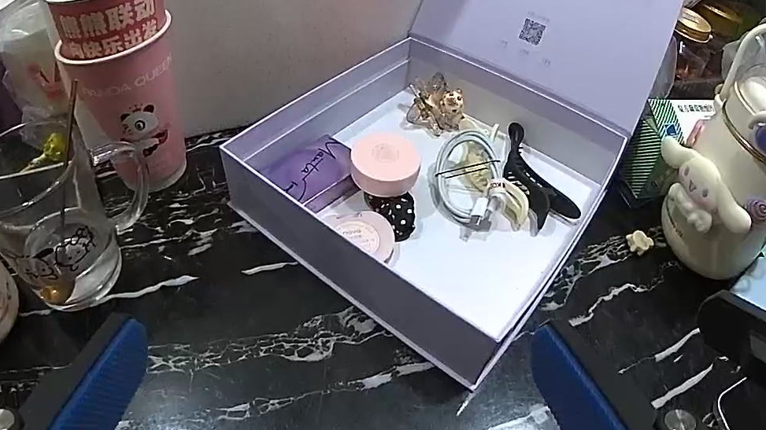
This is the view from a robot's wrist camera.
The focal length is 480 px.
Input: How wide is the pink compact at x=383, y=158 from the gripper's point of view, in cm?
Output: The real-world width of the pink compact at x=383, y=158 is close to 4.8 centimetres.
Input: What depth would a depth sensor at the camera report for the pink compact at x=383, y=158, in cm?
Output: The pink compact at x=383, y=158 lies at roughly 33.7 centimetres from the camera.
